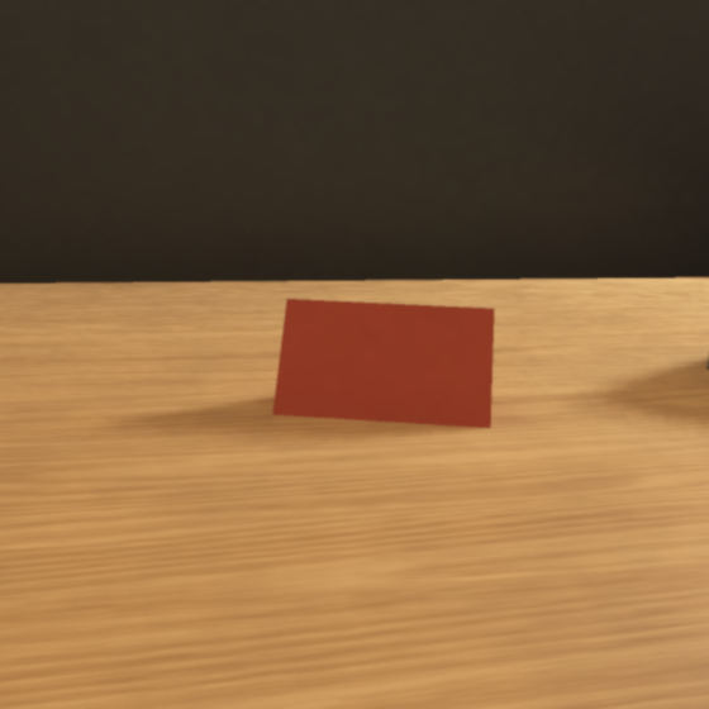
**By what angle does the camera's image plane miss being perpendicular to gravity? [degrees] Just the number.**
76

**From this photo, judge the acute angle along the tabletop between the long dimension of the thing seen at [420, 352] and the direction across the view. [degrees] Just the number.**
7

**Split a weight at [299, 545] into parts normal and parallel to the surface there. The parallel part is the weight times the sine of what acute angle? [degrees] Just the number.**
0

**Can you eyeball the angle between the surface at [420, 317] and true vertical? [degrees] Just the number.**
34

